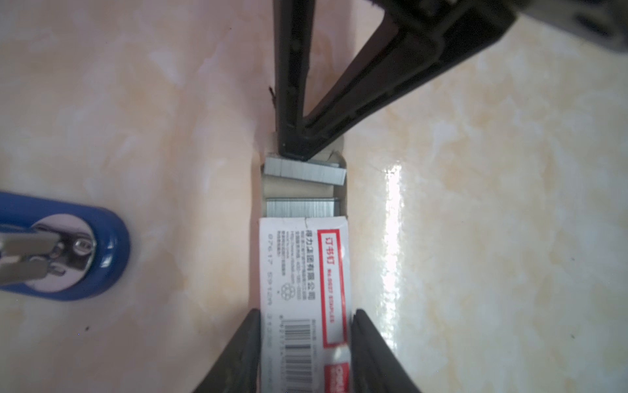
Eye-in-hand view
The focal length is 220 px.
closer: the spot at <431, 39> or the spot at <330, 291>: spot at <431, 39>
the spot at <504, 322> depth (m): 0.112
the spot at <296, 77>/the spot at <382, 246> closer to camera: spot at <296, 77>
the spot at <437, 111> camera depth (m): 0.126
point-to-point distance the spot at <382, 246>–the spot at <296, 77> (m): 0.081
viewer distance to the spot at <76, 196> (m): 0.097
